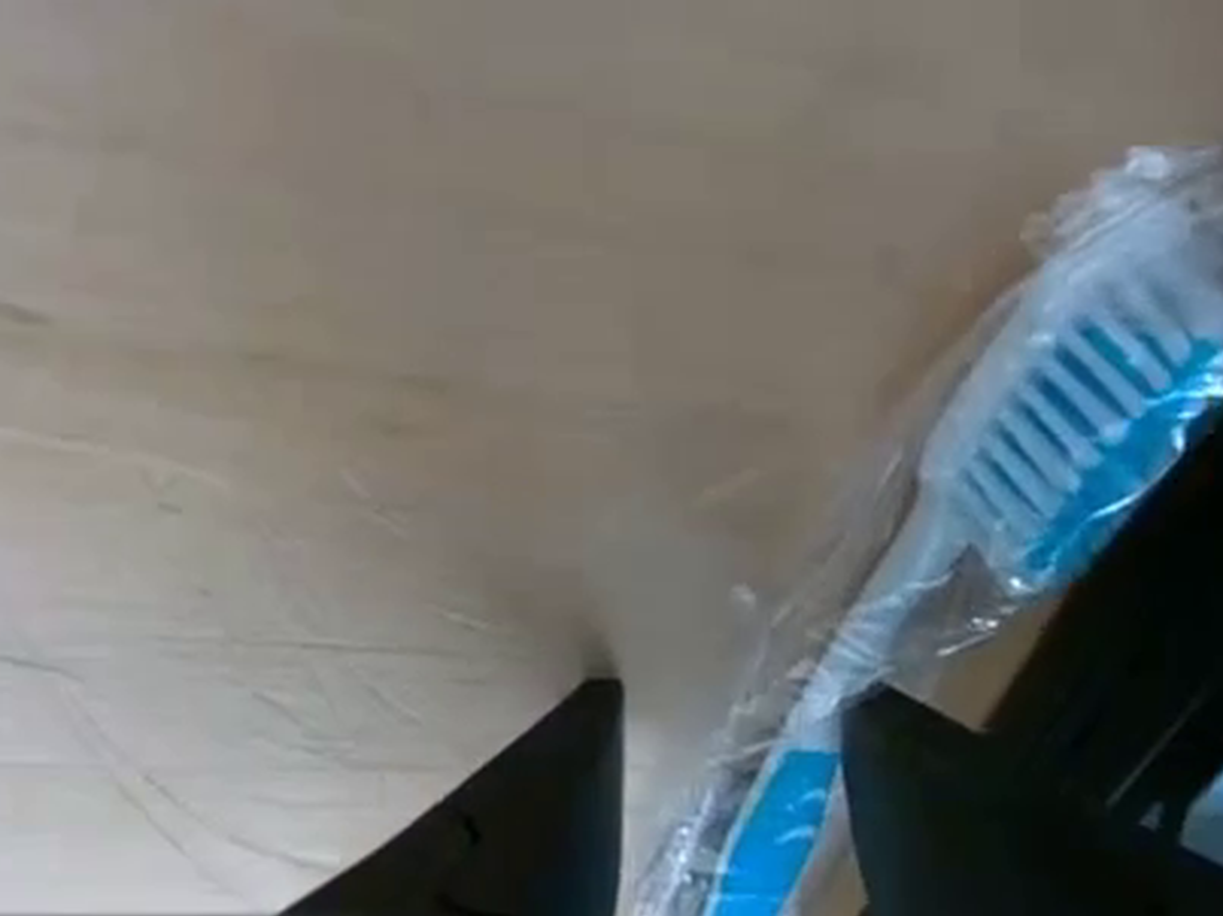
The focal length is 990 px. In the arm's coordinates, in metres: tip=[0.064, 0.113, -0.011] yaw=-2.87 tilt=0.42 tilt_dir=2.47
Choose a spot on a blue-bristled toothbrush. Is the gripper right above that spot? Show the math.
Blue-bristled toothbrush: pixel (1127, 332)
Going straight down, the gripper lands at: (730, 720)
Gap right in the picture ≈ 0.035 m
Gap up in the picture ≈ 0.043 m
Picture right, in the arm's axes = (cos(yaw), sin(yaw)) = (cos(-2.87), sin(-2.87)) = (-0.963, -0.268)
Picture up, in the arm's axes = (-sin(yaw), cos(yaw)) = (0.268, -0.963)
Move = gap right * picture right + gap up * picture up = 0.035 * (-0.963, -0.268) + 0.043 * (0.268, -0.963) = (-0.022, -0.051) m
New position = tip + move = (0.064, 0.113) + (-0.022, -0.051) = (0.042, 0.062) m
Distance to move = sqrt((-0.022)^2 + (-0.051)^2) = 0.056 m
Lined up (within 0.02 m)? 0.056 >= 0.02, so no
